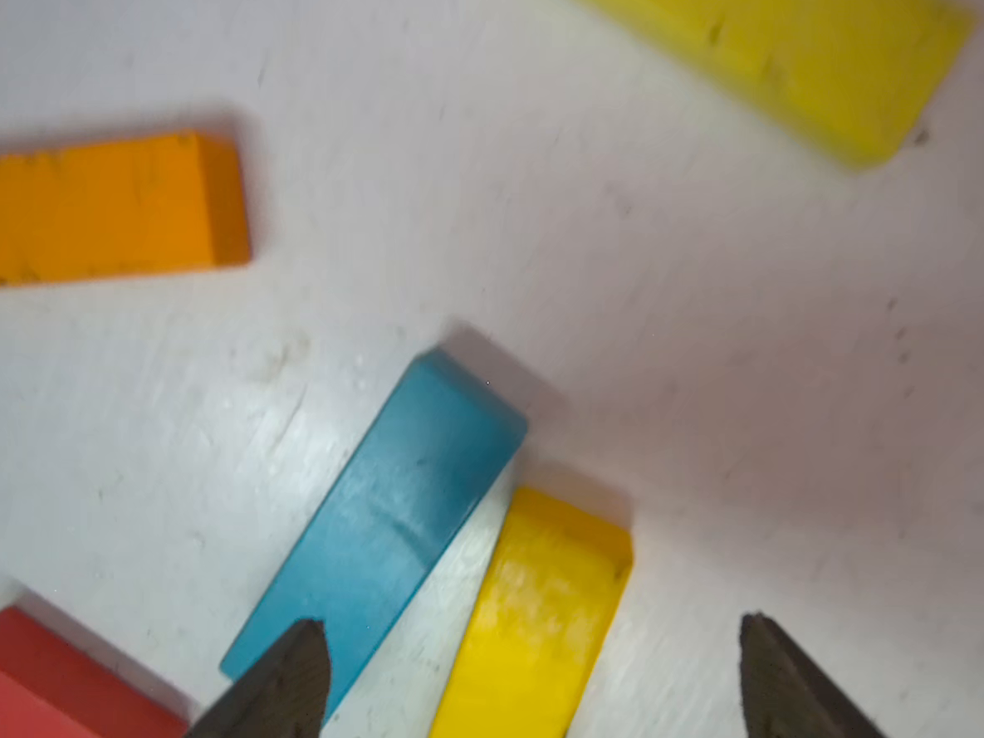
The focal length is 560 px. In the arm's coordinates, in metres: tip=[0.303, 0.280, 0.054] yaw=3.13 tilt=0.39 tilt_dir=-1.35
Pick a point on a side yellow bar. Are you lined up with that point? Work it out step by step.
Side yellow bar: at (562, 559)
Where the gripper would land: (563, 566)
Offset right in the picture ≈ 0.000 m
Offset up in the picture ≈ 0.002 m
Picture right, in the arm's axes = (cos(yaw), sin(yaw)) = (cos(3.13), sin(3.13)) = (-1.000, 0.012)
Picture up, in the arm's axes = (-sin(yaw), cos(yaw)) = (-0.012, -1.000)
Move = offset right · picture right + offset up · picture up = 0.000 · (-1.000, 0.012) + 0.002 · (-0.012, -1.000) = (0.000, -0.002) m
New position = tip + move = (0.303, 0.280) + (0.000, -0.002) = (0.303, 0.278) m
Distance to move = √(0.000² + (-0.002)²) = 0.002 m
Lined up (within 0.02 m)? 0.002 < 0.02, so yes
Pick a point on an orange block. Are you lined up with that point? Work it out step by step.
Orange block: at (136, 206)
Where the gripper would land: (563, 566)
Offset right in the picture ≈ -0.093 m
Offset up in the picture ≈ 0.074 m
Picture right, in the arm's axes = (cos(yaw), sin(yaw)) = (cos(3.13), sin(3.13)) = (-1.000, 0.012)
Picture up, in the arm's axes = (-sin(yaw), cos(yaw)) = (-0.012, -1.000)
Move = offset right · picture right + offset up · picture up = -0.093 · (-1.000, 0.012) + 0.074 · (-0.012, -1.000) = (0.092, -0.075) m
New position = tip + move = (0.303, 0.280) + (0.092, -0.075) = (0.395, 0.205) m
Distance to move = √(0.092² + (-0.075)²) = 0.119 m
Lined up (within 0.02 m)? 0.119 ≥ 0.02, so no
